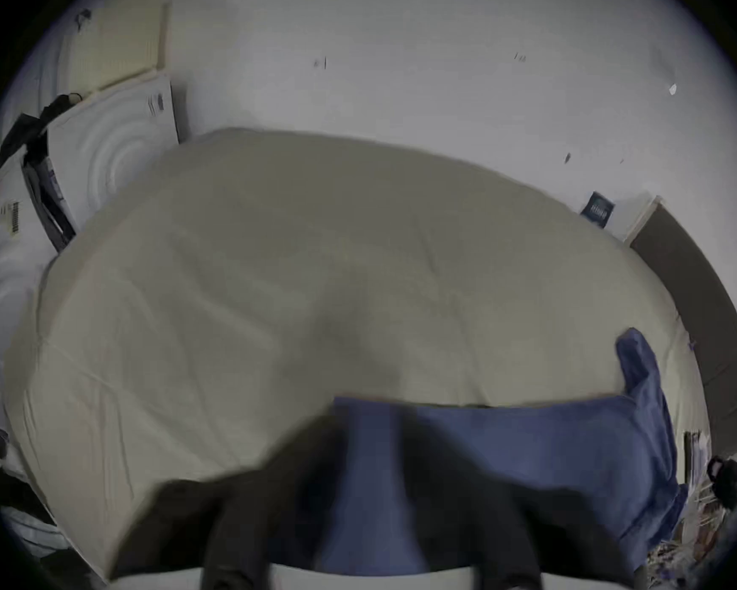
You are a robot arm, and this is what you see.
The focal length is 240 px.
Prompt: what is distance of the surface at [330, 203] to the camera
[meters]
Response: 0.356 meters

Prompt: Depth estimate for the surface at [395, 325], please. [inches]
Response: 9.1 inches

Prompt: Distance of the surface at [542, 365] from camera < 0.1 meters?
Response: no

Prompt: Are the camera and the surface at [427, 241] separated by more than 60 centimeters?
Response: no

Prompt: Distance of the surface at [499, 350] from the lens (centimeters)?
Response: 23.0 centimeters

